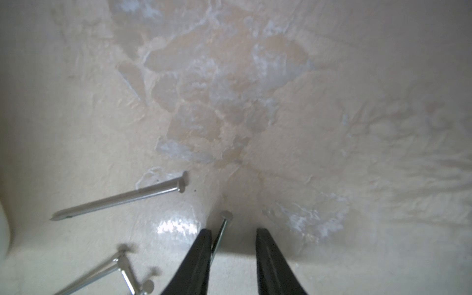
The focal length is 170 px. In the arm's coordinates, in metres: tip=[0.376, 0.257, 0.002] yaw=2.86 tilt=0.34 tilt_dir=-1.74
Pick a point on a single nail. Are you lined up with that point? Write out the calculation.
Single nail: at (223, 227)
Spot straight below the gripper: (234, 236)
Offset right in the picture ≈ -0.008 m
Offset up in the picture ≈ 0.005 m
Picture right, in the arm's axes = (cos(yaw), sin(yaw)) = (cos(2.86), sin(2.86)) = (-0.961, 0.278)
Picture up, in the arm's axes = (-sin(yaw), cos(yaw)) = (-0.278, -0.961)
Move = offset right * picture right + offset up * picture up = -0.008 * (-0.961, 0.278) + 0.005 * (-0.278, -0.961) = (0.006, -0.007) m
Target = tip + move = (0.376, 0.257) + (0.006, -0.007) = (0.382, 0.250) m
Distance to move = sqrt(0.006^2 + (-0.007)^2) = 0.009 m
Lined up (within 0.02 m)? 0.009 < 0.02, so yes
